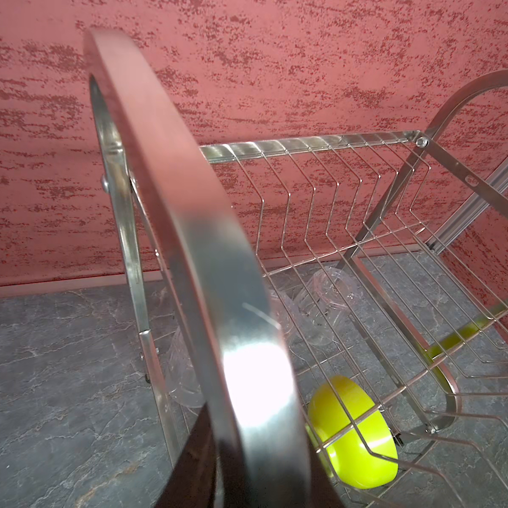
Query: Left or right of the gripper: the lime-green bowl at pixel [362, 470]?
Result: right
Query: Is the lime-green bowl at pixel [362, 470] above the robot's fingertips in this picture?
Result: no
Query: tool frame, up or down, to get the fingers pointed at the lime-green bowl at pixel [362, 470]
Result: down
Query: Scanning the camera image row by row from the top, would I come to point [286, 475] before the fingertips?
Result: no
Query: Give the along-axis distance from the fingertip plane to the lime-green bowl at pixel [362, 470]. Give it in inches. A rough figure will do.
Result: 4 in
